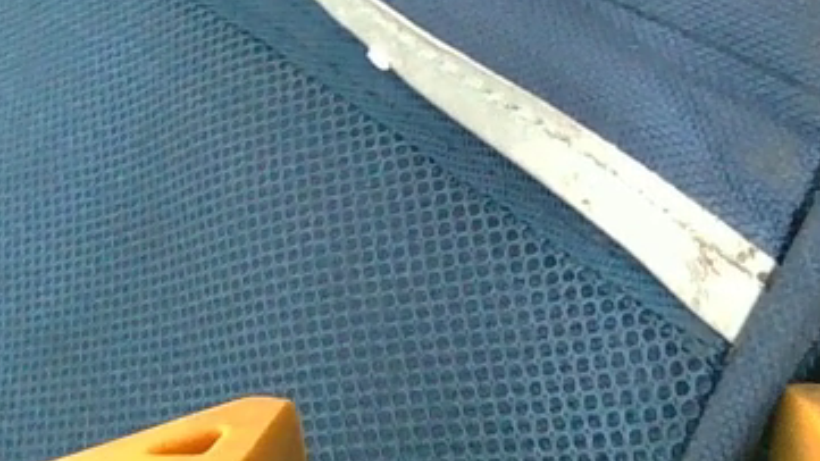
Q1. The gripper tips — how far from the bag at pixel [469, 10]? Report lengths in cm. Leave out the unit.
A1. 4.9

